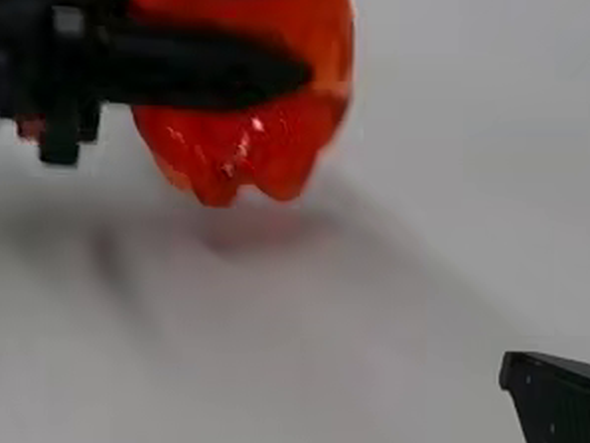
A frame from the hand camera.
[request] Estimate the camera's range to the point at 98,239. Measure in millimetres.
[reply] 307
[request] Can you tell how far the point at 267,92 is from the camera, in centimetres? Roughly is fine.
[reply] 27
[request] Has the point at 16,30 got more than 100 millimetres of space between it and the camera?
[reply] Yes.
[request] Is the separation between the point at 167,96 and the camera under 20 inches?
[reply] Yes.
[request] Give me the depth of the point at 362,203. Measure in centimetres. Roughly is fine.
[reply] 34
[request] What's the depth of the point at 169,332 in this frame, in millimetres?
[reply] 273
